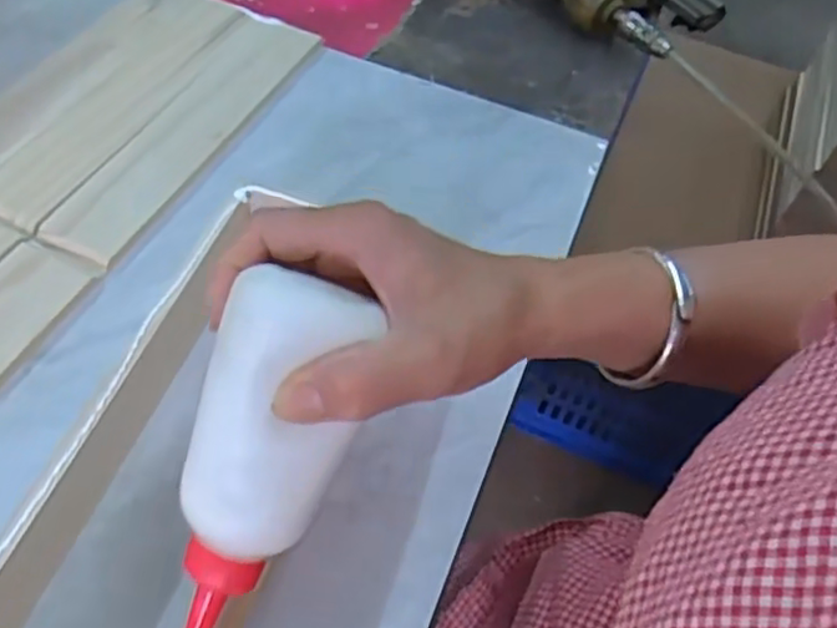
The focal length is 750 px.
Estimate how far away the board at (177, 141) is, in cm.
55.3
